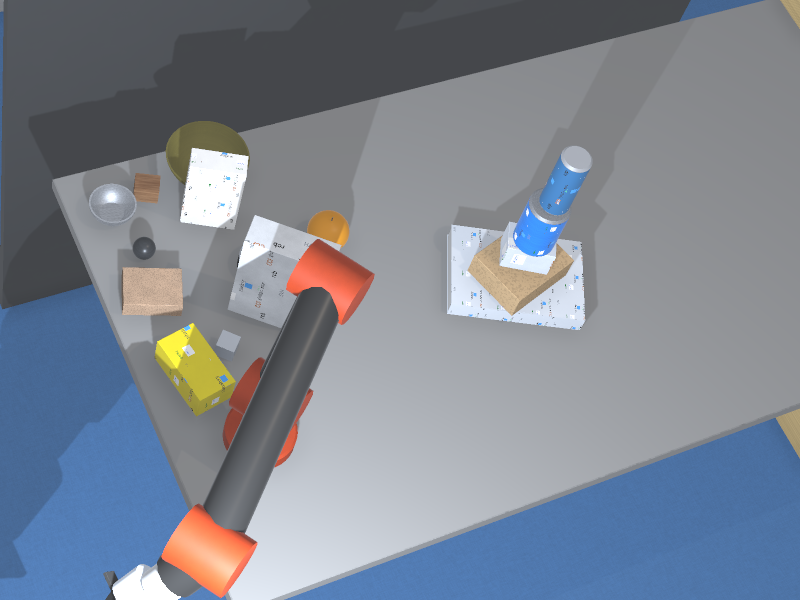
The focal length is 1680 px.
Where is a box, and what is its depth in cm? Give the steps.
Location: (194, 369)
Edge pixels: (170, 334), (219, 403)
Span in pixels = √((219 - 170)² + (403 - 334)²) = 85 px
Physical span ≈ 13.9 cm
Depth = focal length · physical span / span in pixels = 1680 · 13.9 / 85 = 274.7 cm
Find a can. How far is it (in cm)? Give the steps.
Location: (538, 228)
Edge pixels: (522, 214), (559, 233)
Span in pixels = √((559 - 522)² + (233 - 214)²) = 42 px
Physical span ≈ 7.0 cm
Depth = focal length · physical span / span in pixels = 1680 · 7.0 / 42 = 280.0 cm
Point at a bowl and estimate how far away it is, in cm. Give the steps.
Location: (112, 204)
Edge pixels: (89, 205), (136, 205)
Span in pixels = 136 - 89 = 47 px
Physical span ≈ 8.0 cm
Depth = focal length · physical span / span in pixels = 1680 · 8.0 / 47 = 286.0 cm
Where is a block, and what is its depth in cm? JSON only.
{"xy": [146, 187], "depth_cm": 290.9}
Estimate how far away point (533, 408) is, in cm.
289.4
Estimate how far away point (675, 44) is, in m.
3.399
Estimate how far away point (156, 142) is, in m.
3.382
